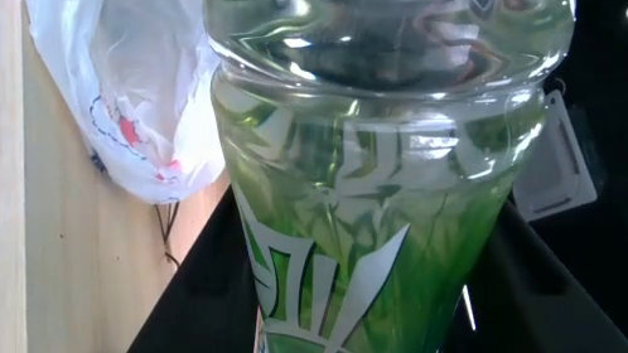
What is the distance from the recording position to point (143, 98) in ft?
2.047

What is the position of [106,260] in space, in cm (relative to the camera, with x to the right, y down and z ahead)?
(-20.9, 8.5, 42.7)

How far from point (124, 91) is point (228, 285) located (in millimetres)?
587

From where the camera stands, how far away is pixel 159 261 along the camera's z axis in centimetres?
65.1

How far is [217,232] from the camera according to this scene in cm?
9.9

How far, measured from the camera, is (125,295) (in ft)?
1.509

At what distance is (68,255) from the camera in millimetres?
348

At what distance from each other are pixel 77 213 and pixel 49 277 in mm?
83

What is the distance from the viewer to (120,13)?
54.7 cm

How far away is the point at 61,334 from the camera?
0.309 meters

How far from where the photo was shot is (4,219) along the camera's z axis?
280 mm

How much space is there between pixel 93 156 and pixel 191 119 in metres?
0.196

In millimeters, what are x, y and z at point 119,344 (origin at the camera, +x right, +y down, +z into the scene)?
(-190, 164, 409)

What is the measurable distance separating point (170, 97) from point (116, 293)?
0.994 feet

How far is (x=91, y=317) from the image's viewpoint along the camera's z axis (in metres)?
0.362

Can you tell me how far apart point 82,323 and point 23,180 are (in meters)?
0.124

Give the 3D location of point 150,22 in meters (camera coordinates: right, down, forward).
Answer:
(-0.221, -0.210, 0.579)

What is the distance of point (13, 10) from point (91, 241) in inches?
7.92

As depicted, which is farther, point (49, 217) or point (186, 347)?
point (49, 217)

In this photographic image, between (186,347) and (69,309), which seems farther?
(69,309)
